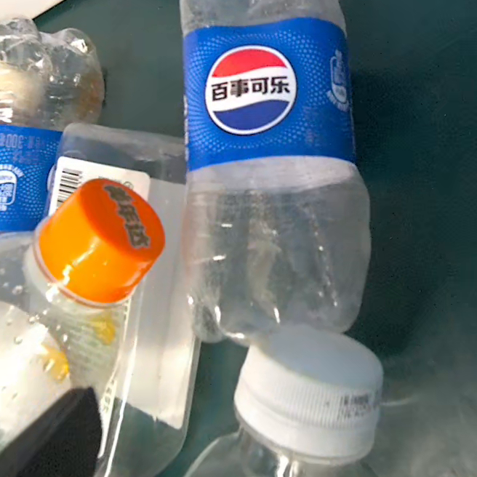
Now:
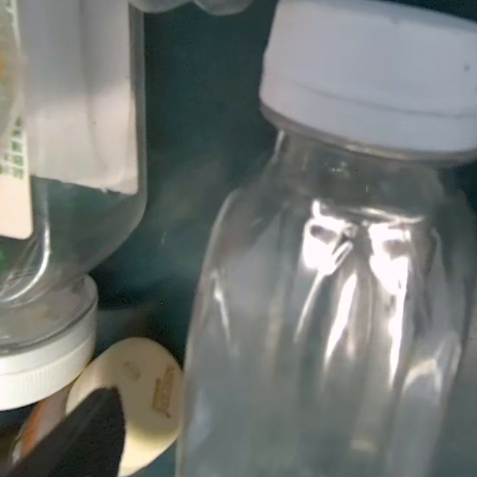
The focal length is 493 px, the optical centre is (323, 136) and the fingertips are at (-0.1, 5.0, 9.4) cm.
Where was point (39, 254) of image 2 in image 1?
[106, 466]
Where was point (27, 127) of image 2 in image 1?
[120, 374]
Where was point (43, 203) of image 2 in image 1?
[118, 423]
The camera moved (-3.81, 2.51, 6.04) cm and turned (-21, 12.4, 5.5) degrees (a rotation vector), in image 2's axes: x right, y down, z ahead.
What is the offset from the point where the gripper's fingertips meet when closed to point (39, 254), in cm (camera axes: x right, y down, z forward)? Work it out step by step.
In image 1: (106, 466)
Lens distortion: small, but non-square pixels can throw off triangulation
Depth by eye ≈ 11.5 cm
Right of the camera ≈ -6.6 cm
Down from the camera ≈ 2.6 cm
From the fingertips = (right, down, depth) - fingertips = (-6.6, 2.6, 11.5) - (-0.1, 5.0, 9.4) = (-6.5, -2.4, 2.1) cm
If I closed now, would that point be between the fingertips? no
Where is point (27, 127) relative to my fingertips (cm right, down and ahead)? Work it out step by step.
In image 1: (120, 374)
Lens distortion: small, but non-square pixels can throw off triangulation
Depth by eye ≈ 10.7 cm
Right of the camera = (x - centre x) * depth / focal length = (27 - 323) * 10.7 / 493 = -6.4 cm
Down from the camera = (y - centre y) * depth / focal length = (127 - 136) * 10.7 / 493 = -0.2 cm
From the fingertips = (right, down, depth) - fingertips = (-6.4, -0.2, 10.7) - (-0.1, 5.0, 9.4) = (-6.3, -5.2, 1.3) cm
If I closed now, would that point be between the fingertips? no
